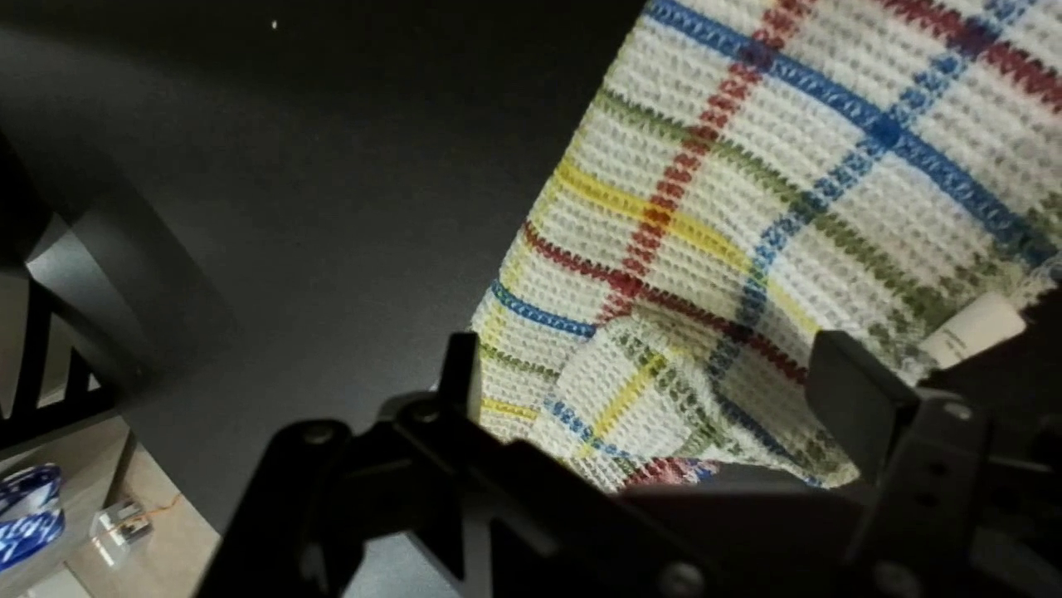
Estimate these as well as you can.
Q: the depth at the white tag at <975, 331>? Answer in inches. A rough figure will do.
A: ~6 in
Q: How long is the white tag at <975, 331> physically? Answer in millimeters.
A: ~24 mm
